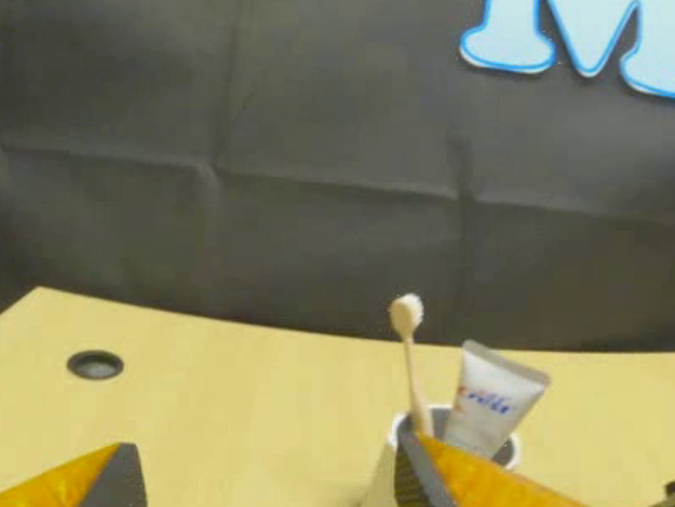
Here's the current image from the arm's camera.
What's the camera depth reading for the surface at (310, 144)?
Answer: ~698 millimetres
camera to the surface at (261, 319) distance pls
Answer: ~759 millimetres
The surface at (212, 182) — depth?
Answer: ~710 millimetres
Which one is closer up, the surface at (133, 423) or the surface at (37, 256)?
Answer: the surface at (133, 423)
